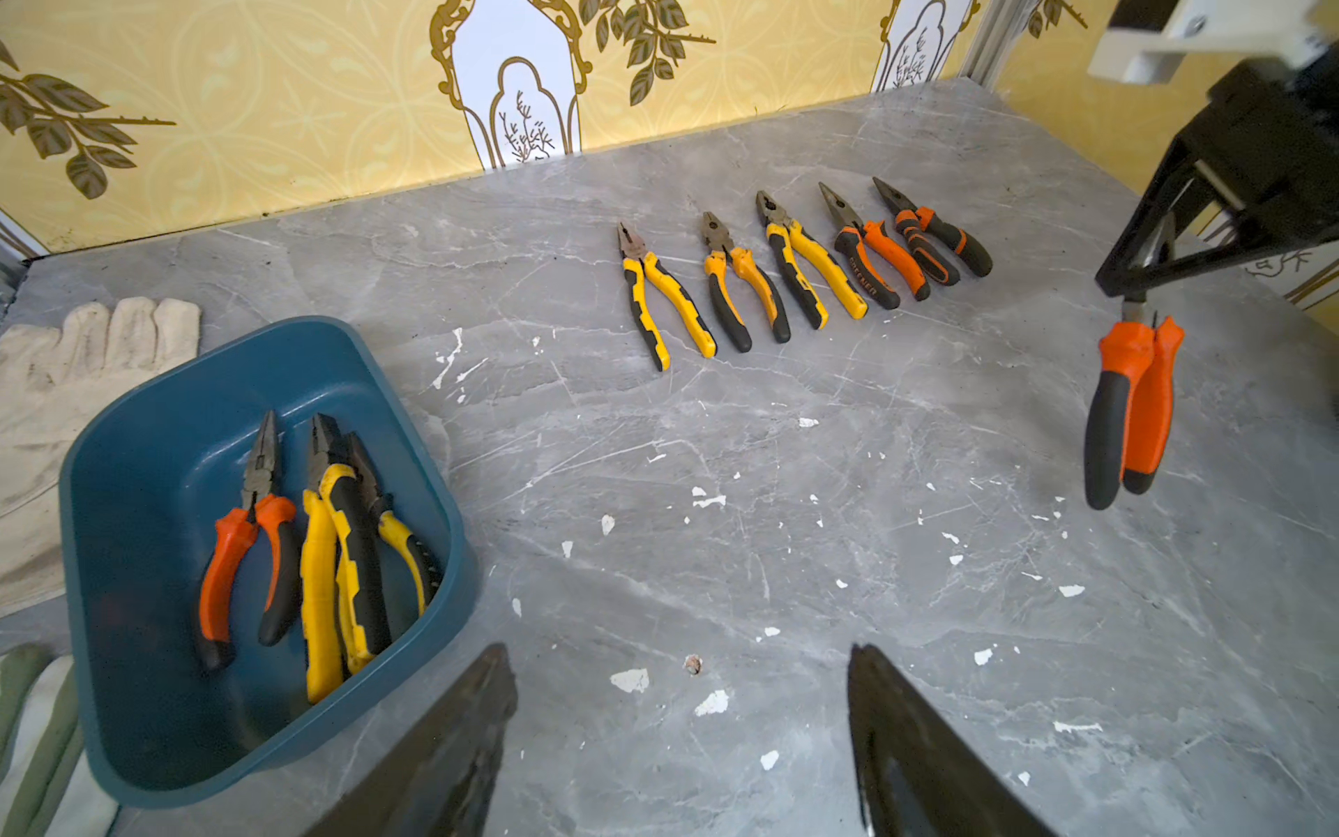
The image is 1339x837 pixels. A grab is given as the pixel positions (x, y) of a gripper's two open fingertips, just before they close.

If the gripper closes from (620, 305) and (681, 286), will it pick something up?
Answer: Yes

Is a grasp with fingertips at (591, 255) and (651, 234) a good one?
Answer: No

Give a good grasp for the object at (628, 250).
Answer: [[612, 321], [697, 289]]

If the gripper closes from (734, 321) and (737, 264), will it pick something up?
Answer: No

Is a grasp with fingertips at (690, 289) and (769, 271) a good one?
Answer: Yes

